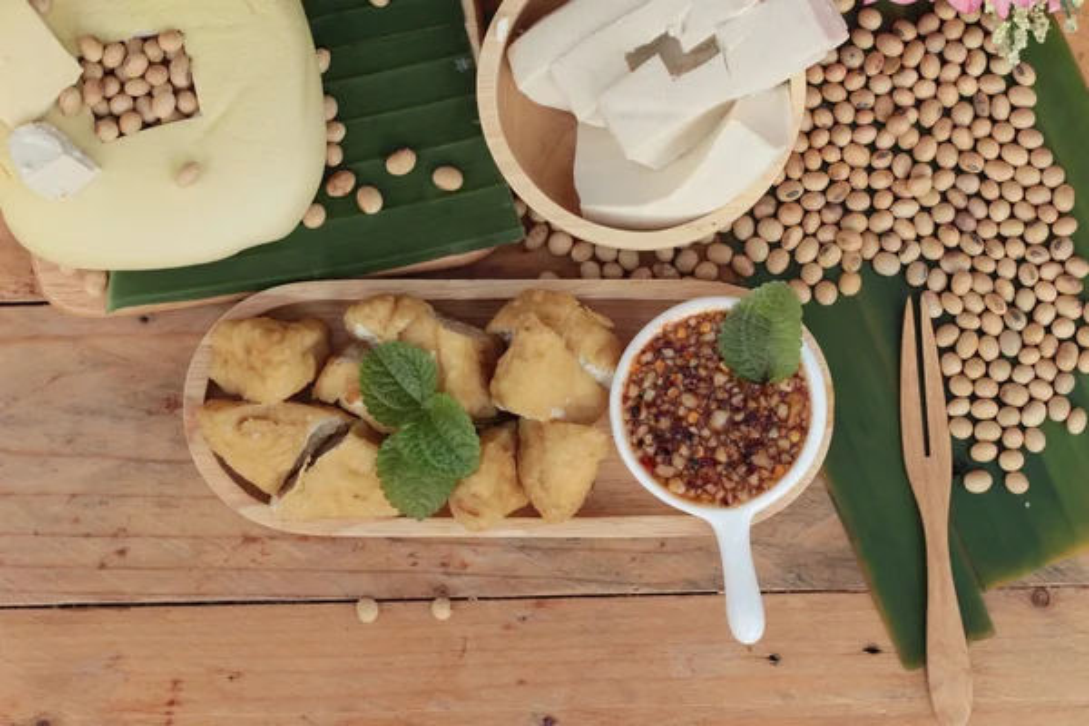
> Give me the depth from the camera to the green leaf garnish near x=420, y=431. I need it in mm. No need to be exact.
538
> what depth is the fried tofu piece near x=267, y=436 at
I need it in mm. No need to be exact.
555
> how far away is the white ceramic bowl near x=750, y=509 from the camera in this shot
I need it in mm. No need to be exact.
543
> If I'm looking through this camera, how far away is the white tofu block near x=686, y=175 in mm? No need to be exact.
536
